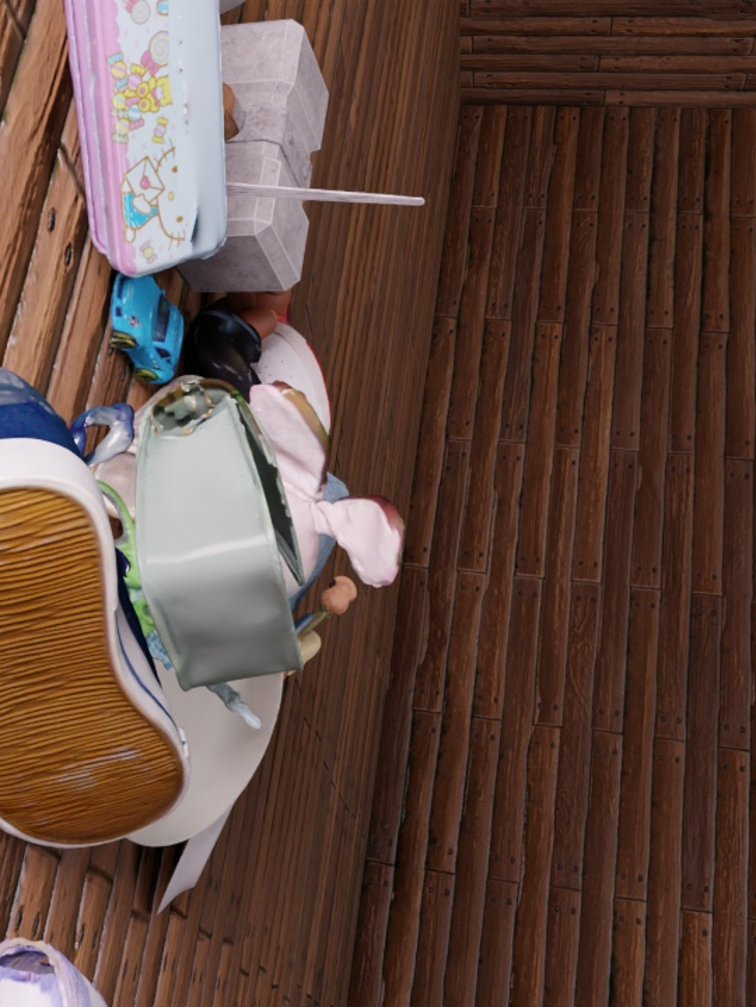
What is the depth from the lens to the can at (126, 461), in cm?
79.5
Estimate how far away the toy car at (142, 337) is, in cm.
79.6
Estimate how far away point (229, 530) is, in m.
0.569
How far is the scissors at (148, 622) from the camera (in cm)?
69.0
